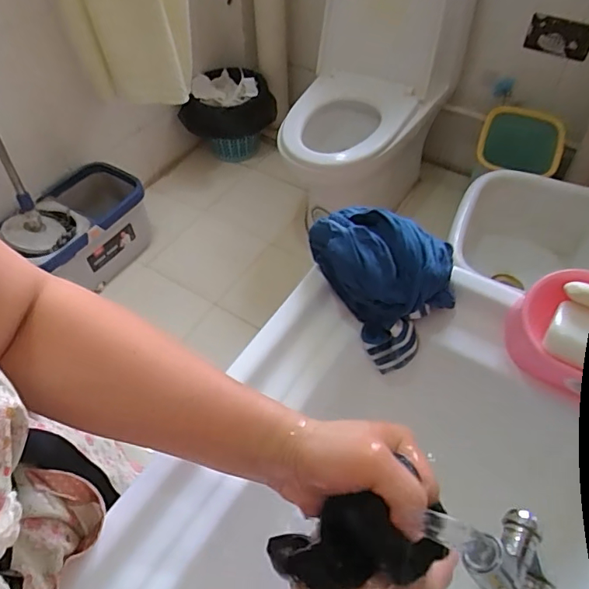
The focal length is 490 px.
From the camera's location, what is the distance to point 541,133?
1550 mm

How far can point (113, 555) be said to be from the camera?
0.398m

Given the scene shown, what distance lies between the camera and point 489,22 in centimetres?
147.3

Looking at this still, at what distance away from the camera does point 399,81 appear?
5.199ft

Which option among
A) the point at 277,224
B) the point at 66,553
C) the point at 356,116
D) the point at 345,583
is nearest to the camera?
the point at 345,583

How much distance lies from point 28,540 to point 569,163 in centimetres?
173.6

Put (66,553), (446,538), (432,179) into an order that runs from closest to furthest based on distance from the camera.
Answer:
(446,538)
(66,553)
(432,179)

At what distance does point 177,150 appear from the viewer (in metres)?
1.929

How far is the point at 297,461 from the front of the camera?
0.989 ft

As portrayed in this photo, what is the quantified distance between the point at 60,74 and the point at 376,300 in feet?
4.624

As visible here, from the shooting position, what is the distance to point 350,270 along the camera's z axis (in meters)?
0.496

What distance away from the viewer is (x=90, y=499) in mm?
384

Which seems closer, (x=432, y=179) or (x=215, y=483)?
(x=215, y=483)

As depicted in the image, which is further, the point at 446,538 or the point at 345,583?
the point at 345,583

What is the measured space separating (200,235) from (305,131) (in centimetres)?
56.7

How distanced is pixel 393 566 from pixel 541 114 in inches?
62.01

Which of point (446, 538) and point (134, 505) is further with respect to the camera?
point (134, 505)

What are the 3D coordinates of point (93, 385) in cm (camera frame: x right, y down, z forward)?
(-12.4, 5.6, 30.2)

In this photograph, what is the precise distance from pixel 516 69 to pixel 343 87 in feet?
1.802

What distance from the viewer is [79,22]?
4.334 ft

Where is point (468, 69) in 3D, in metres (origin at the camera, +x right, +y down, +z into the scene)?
(0.577, -0.747, 1.619)

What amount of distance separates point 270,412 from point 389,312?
0.234m

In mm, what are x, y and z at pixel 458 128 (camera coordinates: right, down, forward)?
(574, -583, 1712)
